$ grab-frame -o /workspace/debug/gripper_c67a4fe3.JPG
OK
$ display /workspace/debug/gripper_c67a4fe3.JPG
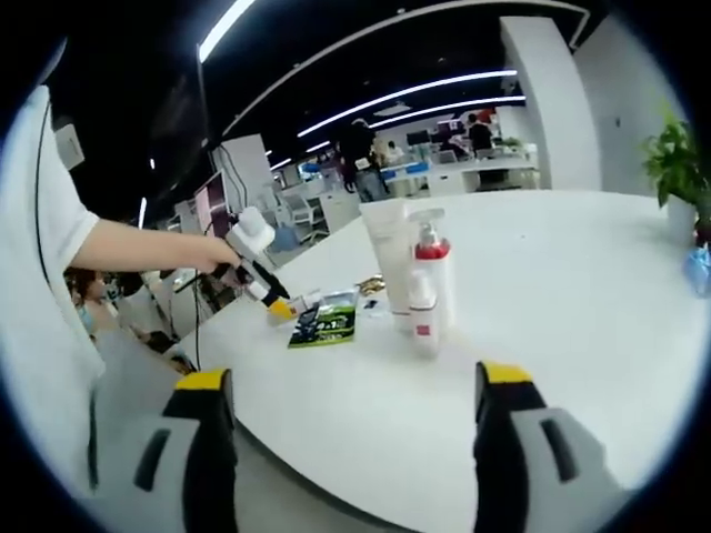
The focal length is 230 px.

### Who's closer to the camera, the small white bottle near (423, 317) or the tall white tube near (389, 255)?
the small white bottle

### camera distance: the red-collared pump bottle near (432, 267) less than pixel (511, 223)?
yes

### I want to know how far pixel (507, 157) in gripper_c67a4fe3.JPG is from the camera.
approx. 2661 millimetres

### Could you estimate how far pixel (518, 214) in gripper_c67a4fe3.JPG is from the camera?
approx. 589 millimetres

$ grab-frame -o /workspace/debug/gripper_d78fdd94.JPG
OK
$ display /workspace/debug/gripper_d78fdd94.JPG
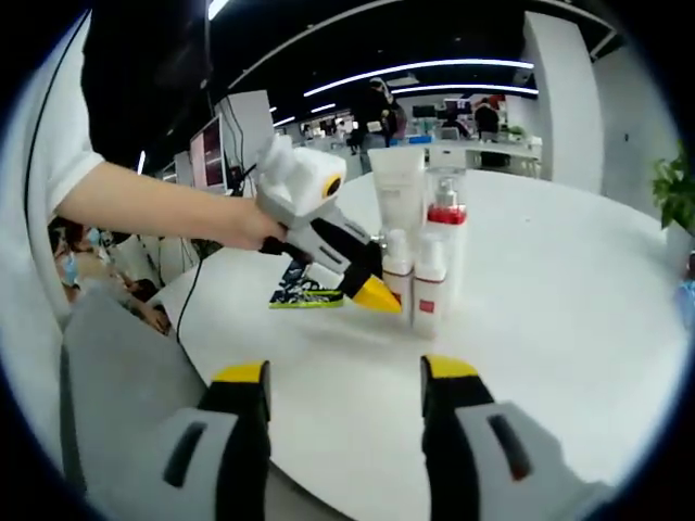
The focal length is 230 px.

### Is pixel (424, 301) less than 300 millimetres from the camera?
yes

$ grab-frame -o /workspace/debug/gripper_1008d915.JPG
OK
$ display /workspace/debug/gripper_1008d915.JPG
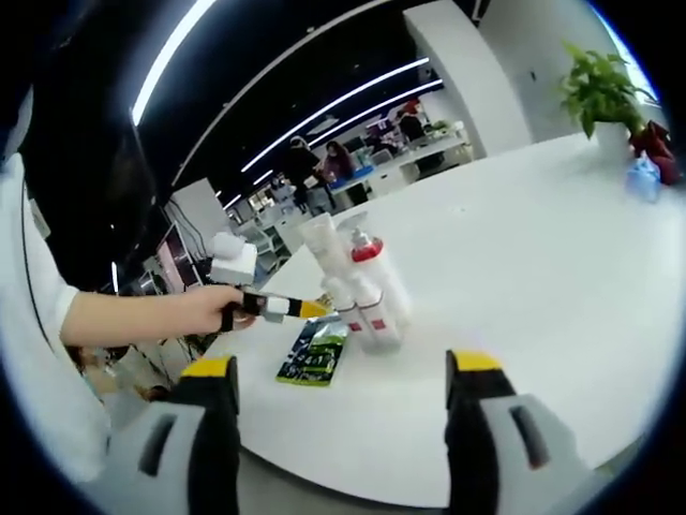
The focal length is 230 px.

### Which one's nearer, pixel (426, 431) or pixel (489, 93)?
pixel (426, 431)

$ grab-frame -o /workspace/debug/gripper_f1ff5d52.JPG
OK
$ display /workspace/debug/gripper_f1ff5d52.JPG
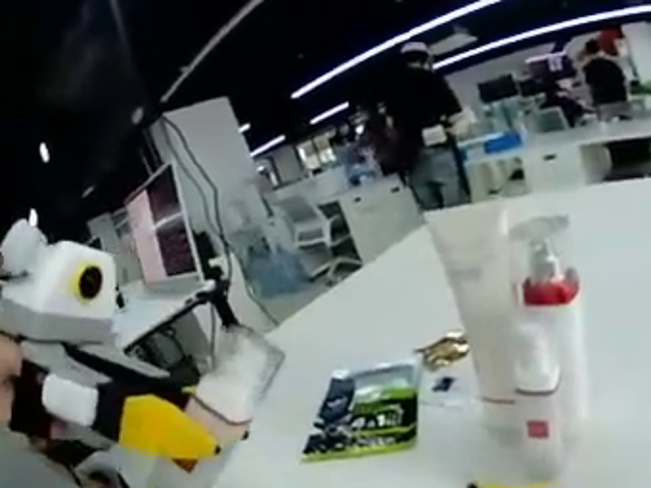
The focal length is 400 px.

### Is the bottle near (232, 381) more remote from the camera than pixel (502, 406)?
no

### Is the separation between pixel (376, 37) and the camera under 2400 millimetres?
no

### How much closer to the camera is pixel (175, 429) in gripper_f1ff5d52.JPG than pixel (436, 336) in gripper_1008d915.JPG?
93 millimetres

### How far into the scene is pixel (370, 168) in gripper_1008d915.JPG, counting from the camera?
approx. 2924 millimetres

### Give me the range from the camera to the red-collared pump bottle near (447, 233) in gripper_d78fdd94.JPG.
approx. 195 millimetres

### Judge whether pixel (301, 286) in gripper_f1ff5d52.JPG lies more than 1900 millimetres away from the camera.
yes

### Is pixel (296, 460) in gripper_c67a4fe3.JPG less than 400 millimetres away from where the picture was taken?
yes

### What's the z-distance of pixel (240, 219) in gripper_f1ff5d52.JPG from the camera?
approx. 4517 millimetres

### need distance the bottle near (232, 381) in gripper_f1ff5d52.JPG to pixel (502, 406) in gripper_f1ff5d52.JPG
approx. 218 millimetres

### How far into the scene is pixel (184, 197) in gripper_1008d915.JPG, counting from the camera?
approx. 3760 millimetres

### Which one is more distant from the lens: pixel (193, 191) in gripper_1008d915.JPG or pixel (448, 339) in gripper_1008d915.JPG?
pixel (193, 191) in gripper_1008d915.JPG

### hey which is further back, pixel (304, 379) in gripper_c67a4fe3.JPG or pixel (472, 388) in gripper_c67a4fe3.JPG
pixel (304, 379) in gripper_c67a4fe3.JPG

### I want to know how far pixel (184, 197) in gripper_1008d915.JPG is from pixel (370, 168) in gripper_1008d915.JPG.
approx. 3755 millimetres

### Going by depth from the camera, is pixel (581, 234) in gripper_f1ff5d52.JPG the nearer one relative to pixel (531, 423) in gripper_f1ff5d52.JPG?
no

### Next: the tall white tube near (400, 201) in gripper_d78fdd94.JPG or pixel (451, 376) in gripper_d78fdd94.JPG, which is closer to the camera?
pixel (451, 376) in gripper_d78fdd94.JPG

